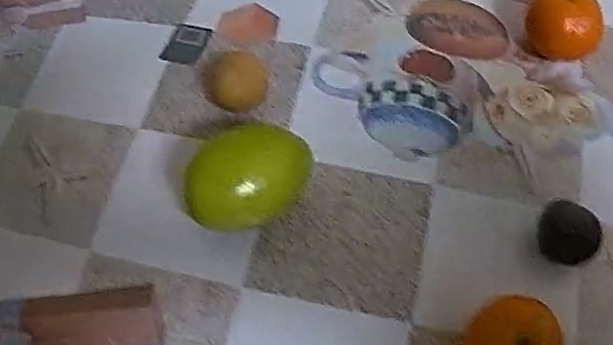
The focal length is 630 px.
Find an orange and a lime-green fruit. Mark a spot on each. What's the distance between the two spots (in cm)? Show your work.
Orange: pixel (566, 16), depth ≈ 27.6 cm
Lime-green fruit: pixel (247, 174), depth ≈ 22.4 cm
Difference in the image plane ≈ 16.4 cm
Depth difference = 27.6 - 22.4 = 5.2 cm
Straight-line distance = sqrt(difference in the image plane^2 + depth difference^2) = sqrt(16.4^2 + 5.2^2) = 17.2 cm
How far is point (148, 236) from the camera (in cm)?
24.5
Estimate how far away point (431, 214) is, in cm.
26.0
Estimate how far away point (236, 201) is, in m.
0.22
